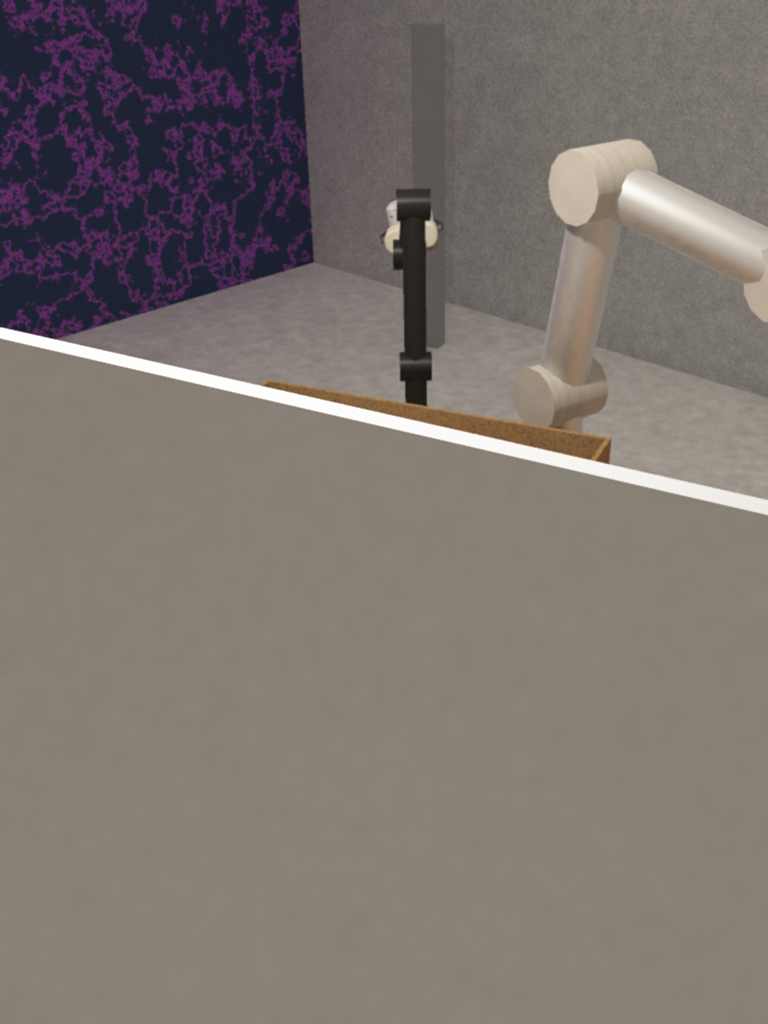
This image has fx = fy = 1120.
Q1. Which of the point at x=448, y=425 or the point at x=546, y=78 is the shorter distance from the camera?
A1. The point at x=448, y=425.

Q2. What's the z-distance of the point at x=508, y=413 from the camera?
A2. About 14.3 ft.

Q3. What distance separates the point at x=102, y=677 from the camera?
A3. About 4.1 ft.

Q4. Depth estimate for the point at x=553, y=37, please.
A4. About 14.9 ft.

